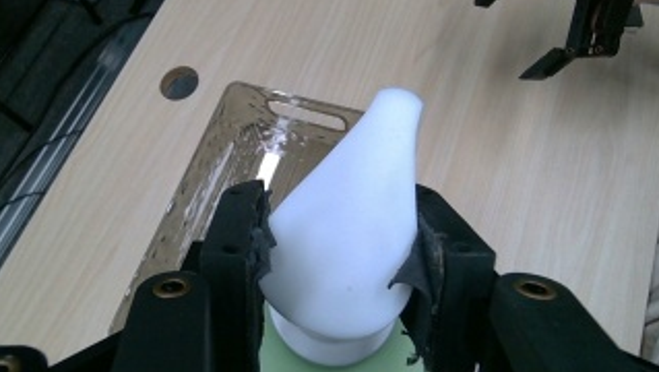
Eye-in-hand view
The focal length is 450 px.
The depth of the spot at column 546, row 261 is 428 mm.
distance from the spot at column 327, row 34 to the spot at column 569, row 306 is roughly 519 mm
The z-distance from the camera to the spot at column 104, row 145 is 510 mm.
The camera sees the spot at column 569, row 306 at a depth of 71 mm.
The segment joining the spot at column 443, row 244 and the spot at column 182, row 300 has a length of 47 mm.
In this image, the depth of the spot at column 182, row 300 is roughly 67 mm.
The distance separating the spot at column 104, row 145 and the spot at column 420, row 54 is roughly 384 mm.
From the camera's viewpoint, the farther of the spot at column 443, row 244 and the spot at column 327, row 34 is the spot at column 327, row 34.
